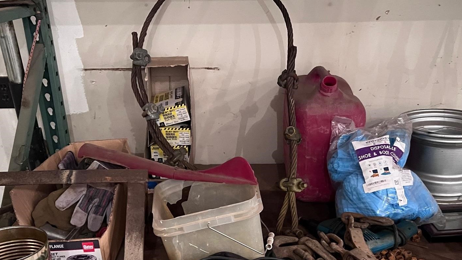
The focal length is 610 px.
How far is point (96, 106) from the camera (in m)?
1.815
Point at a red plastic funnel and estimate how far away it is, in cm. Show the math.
Position in the image: (163, 170)
Edge pixels: (78, 153), (257, 181)
Size in pixels = √((257 - 78)² + (181 - 153)²) = 181 px
True size ≈ 42.1 cm
Depth = focal length · true size / size in pixels = 610 · 42.1 / 181 = 141.9 cm
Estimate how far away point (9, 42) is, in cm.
153.6
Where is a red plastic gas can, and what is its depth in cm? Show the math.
Position in the image: (317, 127)
Edge pixels: (309, 200), (327, 71)
Size in pixels = √((327 - 309)² + (200 - 71)²) = 130 px
True size ≈ 33.9 cm
Depth = focal length · true size / size in pixels = 610 · 33.9 / 130 = 159.1 cm
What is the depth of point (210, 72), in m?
1.777
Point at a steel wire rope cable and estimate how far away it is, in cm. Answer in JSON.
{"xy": [283, 82], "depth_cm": 150.3}
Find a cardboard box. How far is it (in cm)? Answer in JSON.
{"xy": [77, 245], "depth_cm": 130.1}
